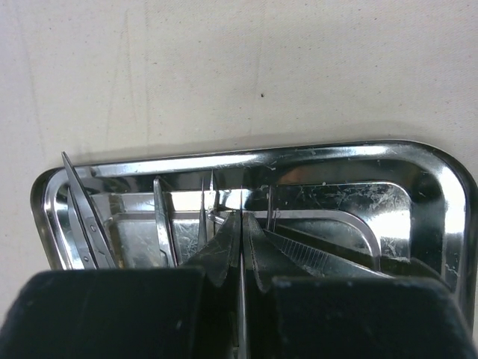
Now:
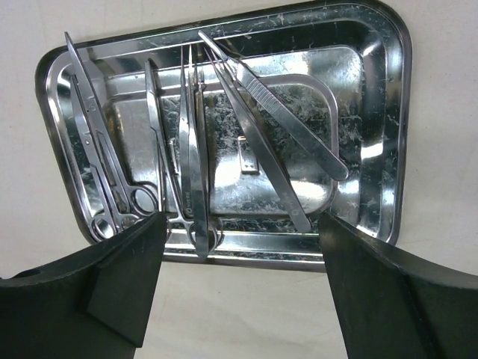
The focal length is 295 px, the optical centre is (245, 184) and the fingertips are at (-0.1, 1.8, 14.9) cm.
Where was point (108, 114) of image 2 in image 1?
[111, 231]
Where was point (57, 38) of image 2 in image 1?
[56, 152]
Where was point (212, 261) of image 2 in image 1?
out of view
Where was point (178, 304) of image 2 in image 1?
out of view
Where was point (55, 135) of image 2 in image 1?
[54, 250]
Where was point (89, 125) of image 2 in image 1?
[89, 244]
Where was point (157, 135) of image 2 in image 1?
[167, 259]
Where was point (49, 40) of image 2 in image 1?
[47, 154]
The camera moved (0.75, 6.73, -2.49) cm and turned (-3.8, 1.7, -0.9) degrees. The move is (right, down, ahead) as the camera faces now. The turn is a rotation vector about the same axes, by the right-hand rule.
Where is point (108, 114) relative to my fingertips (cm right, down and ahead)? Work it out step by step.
In image 1: (111, 231)
Lens distortion: small
Without the rotation = (111, 231) rotated by (3.8, -1.7, 0.9) degrees = (101, 209)
Disparity in y = 209 - 114 = 95 px
Pixels from centre = 209 - 184 = 25 px
Depth = (focal length × move down - pixels from centre × move ahead) / disparity = (295 × 6.73 - 25 × (-2.49)) / 95 = (1985.35 - (-62.25)) / 95 = 2047.6 / 95 = 21.6 cm
Right of the camera = (x - centre x) × depth / focal length = (108 - 245) × 21.6 / 295 = -10.0 cm
Down from the camera = (y - centre y) × depth / focal length = (114 - 184) × 21.6 / 295 = -5.1 cm
From the fingertips = (right, down, depth) - fingertips = (-10.0, -5.1, 21.6) - (-0.1, 1.8, 14.9) = (-9.9, -6.9, 6.7) cm
Between the fingers? no
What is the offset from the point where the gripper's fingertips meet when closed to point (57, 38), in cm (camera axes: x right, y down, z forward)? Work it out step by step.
In image 1: (56, 152)
Lens distortion: small
Without the rotation = (56, 152) rotated by (3.8, -1.7, 0.9) degrees = (42, 128)
Disparity in y = 128 - 38 = 90 px
Pixels from centre = 128 - 184 = -56 px
Depth = (focal length × move down - pixels from centre × move ahead) / disparity = (295 × 6.73 - (-56) × (-2.49)) / 90 = (1985.35 - 139.44) / 90 = 1845.91 / 90 = 20.5 cm
Right of the camera ≈ -13.2 cm
Down from the camera ≈ -10.2 cm
From the fingertips = (right, down, depth) - fingertips = (-13.2, -10.2, 20.5) - (-0.1, 1.8, 14.9) = (-13.1, -12.0, 5.6) cm
Between the fingers? no
